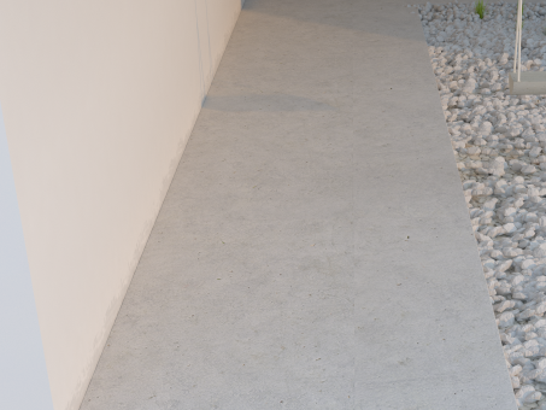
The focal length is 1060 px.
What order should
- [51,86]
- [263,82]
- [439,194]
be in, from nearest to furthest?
1. [51,86]
2. [439,194]
3. [263,82]

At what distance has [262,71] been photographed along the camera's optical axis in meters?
5.38

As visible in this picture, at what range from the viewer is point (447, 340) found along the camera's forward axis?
2.85 meters

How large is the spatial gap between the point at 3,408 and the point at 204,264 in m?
1.04

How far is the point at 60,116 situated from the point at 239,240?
42.0 inches

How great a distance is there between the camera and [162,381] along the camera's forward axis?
2745mm

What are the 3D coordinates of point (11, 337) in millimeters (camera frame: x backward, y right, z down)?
(-2371, -568, 290)

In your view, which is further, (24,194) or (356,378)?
(356,378)

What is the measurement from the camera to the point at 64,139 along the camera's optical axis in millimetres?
2609

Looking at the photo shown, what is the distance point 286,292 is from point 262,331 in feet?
0.78

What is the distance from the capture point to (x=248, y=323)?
3.00 metres

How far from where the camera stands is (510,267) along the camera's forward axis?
3.36 m

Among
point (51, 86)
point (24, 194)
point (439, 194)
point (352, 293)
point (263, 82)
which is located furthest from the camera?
point (263, 82)

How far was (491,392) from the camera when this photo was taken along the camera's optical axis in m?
2.61

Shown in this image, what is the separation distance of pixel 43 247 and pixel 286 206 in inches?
57.8

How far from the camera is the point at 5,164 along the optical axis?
221cm

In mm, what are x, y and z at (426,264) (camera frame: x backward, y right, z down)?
(-3290, 477, 186)

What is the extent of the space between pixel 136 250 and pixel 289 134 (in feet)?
4.20

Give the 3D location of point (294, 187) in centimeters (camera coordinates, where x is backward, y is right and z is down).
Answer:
(-394, 8, -6)

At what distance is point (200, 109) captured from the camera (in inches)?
191

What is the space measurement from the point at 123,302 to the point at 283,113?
1.79 metres

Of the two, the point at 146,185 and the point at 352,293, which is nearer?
the point at 352,293

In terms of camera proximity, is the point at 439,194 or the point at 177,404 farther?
the point at 439,194
